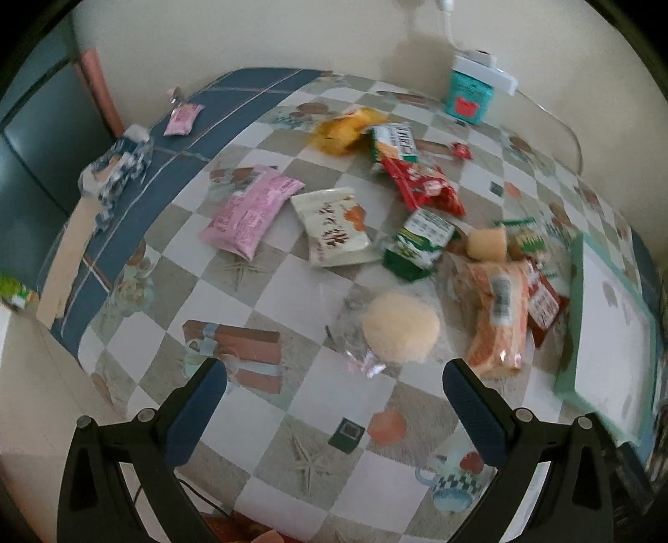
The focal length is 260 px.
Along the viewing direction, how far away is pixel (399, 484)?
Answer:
17.0cm.
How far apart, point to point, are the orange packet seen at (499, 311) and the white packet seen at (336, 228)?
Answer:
17.1cm.
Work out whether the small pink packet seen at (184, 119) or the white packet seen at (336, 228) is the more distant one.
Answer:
The small pink packet.
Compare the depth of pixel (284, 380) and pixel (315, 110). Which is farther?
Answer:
Pixel (315, 110).
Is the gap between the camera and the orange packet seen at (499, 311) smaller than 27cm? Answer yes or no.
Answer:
Yes.
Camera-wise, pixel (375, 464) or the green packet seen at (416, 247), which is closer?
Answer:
Pixel (375, 464).
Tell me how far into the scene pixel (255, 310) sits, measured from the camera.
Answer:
23.4cm.
